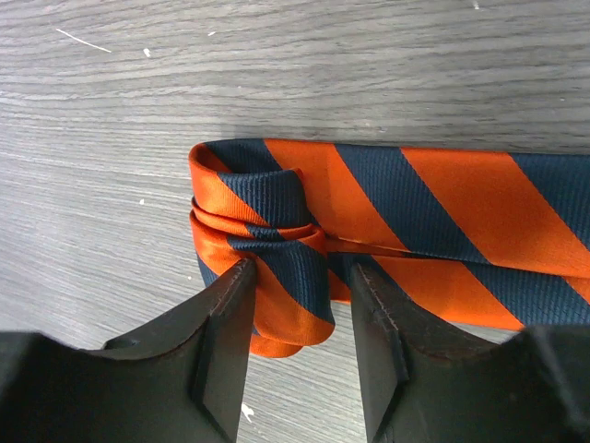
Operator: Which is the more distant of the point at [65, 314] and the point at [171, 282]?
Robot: The point at [65, 314].
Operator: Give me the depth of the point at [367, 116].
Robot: Approx. 0.131 m.
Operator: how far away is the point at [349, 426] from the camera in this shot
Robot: Approx. 0.188 m.
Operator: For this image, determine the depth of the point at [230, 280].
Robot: Approx. 0.123 m.
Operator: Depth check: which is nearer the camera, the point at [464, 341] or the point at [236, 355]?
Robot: The point at [464, 341].
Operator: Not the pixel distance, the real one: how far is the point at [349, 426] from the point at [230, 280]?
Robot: Approx. 0.113 m.
